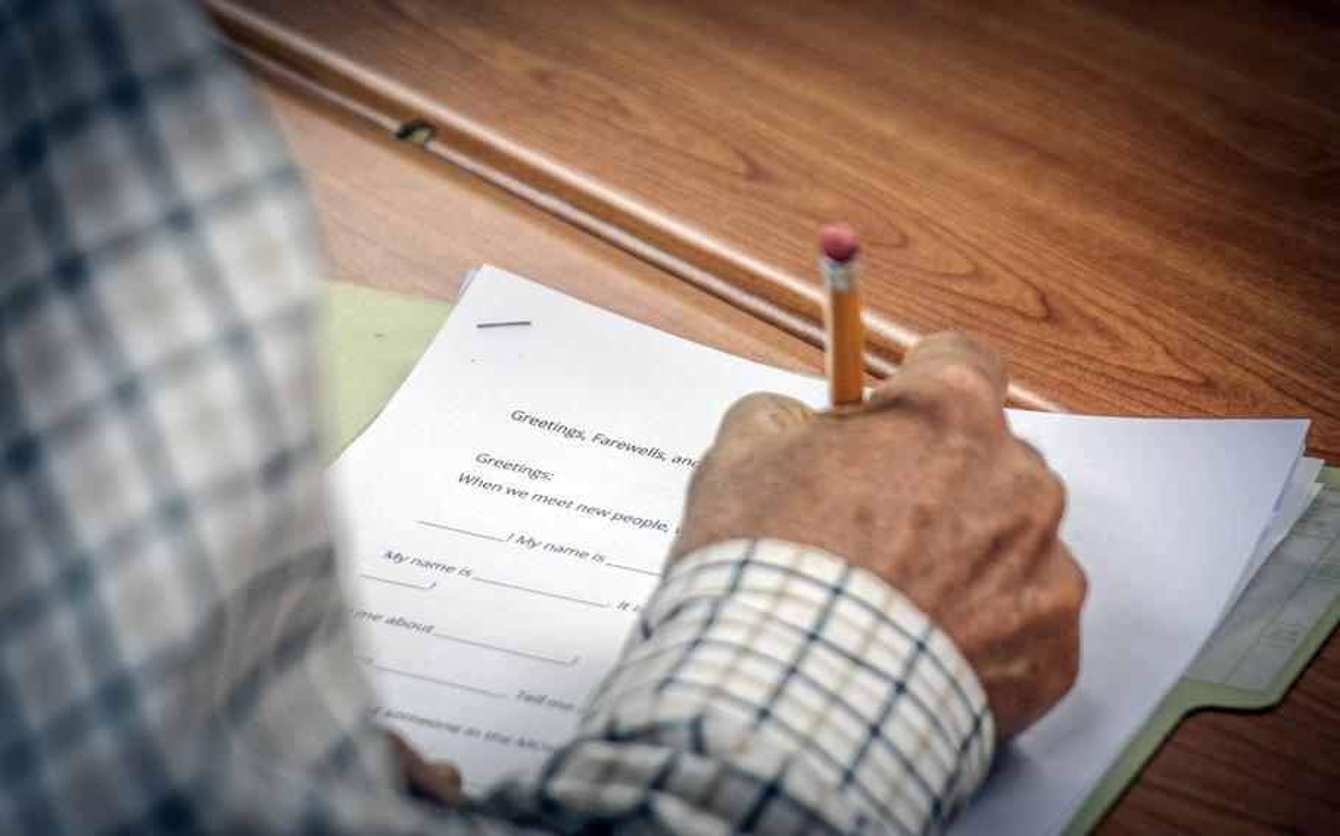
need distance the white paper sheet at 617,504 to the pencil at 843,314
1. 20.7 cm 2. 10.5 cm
2.
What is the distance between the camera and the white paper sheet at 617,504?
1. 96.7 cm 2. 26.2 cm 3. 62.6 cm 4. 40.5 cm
3.
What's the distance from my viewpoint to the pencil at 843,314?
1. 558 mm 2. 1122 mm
1.
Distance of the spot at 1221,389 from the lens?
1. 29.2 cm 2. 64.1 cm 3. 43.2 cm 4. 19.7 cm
2.
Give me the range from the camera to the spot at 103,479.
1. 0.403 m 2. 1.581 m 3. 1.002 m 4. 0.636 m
1.
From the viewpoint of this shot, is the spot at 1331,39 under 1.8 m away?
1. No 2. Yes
2.
